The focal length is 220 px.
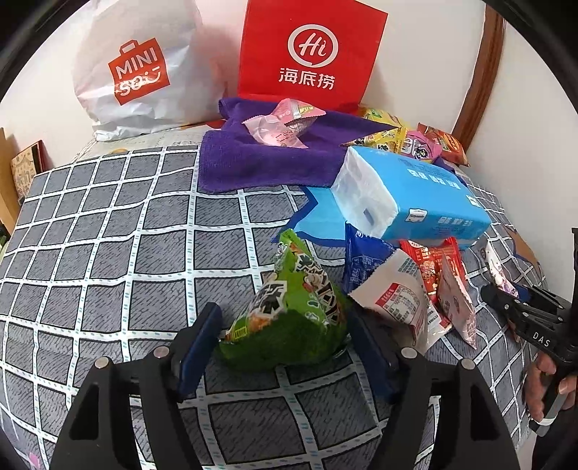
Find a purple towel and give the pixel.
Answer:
[260, 159]

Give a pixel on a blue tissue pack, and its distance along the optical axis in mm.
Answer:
[415,195], 135 mm

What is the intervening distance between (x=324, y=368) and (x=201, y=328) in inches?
2.61

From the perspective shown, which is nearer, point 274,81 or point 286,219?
point 286,219

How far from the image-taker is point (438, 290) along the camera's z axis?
131 mm

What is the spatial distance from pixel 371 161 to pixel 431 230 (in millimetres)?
72

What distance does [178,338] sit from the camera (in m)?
0.078

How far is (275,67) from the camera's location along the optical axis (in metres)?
0.269

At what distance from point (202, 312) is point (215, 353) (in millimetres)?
22

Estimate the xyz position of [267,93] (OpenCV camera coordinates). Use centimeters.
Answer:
(-3.0, -26.6, 30.5)

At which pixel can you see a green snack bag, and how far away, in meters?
[289, 318], 0.083 meters

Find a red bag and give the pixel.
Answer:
[307,54]

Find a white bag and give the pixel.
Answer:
(141, 72)

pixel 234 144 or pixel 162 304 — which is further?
pixel 234 144

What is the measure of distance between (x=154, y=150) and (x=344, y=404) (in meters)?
0.287

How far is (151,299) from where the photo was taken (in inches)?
4.48

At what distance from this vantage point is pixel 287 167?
19.0 centimetres

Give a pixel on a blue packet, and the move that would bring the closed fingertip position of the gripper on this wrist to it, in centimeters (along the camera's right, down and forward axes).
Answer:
[361,260], offset (4.9, -2.9, 0.5)

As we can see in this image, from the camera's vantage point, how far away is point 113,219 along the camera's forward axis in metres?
0.147

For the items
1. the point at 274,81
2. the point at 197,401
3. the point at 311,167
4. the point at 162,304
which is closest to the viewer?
the point at 197,401

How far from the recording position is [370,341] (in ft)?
0.259

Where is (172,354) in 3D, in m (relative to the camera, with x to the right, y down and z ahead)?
(-0.042, 0.038, 0.069)

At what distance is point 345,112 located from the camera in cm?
34.6
